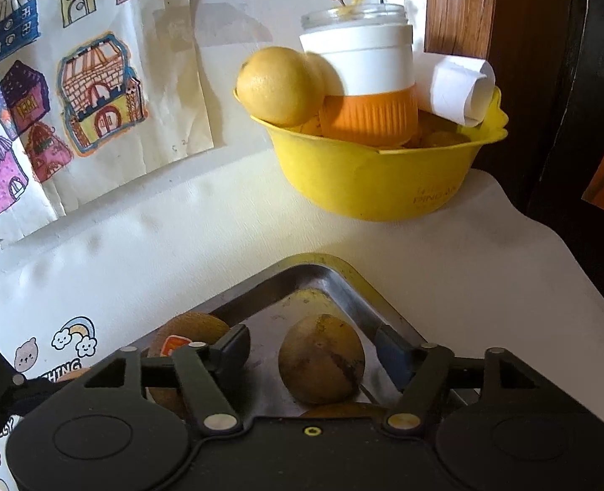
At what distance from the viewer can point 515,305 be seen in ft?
0.622

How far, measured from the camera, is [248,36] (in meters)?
0.255

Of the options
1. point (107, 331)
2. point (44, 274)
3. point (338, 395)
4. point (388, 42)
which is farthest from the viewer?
point (44, 274)

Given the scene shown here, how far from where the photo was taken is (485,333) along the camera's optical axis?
18.0 centimetres

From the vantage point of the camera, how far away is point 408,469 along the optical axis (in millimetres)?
41

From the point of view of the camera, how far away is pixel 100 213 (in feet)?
0.964

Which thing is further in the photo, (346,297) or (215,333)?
(346,297)

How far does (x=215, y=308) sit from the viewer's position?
20.2 centimetres

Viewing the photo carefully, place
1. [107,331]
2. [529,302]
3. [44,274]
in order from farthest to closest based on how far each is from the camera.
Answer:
[44,274]
[107,331]
[529,302]

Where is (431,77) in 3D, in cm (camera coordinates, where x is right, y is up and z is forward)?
(10.1, 13.4, 20.7)

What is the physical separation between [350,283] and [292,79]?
0.134 metres

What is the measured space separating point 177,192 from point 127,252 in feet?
0.280

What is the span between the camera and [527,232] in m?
0.231

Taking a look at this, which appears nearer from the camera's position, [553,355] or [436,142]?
[553,355]

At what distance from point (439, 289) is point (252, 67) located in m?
0.194

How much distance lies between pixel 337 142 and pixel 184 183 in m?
0.220

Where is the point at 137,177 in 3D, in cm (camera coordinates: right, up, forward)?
(-17.1, 7.2, 29.0)

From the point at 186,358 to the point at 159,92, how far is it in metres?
0.261

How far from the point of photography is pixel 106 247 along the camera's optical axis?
0.887 ft

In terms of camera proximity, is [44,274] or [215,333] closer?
[215,333]

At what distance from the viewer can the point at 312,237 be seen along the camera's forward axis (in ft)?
0.823

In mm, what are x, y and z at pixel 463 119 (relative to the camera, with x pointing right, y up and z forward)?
(120, 96, 199)
